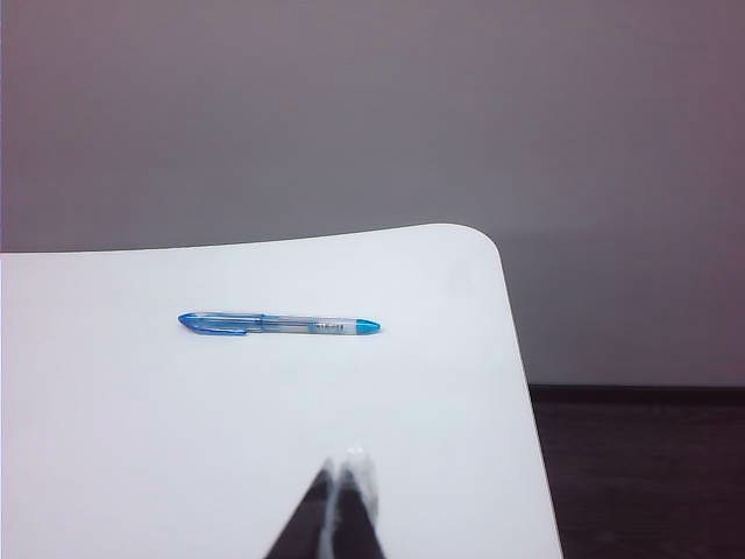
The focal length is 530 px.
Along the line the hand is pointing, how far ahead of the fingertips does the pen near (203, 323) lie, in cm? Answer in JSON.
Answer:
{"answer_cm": 26.1}
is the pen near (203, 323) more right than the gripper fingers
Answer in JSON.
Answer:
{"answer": false}
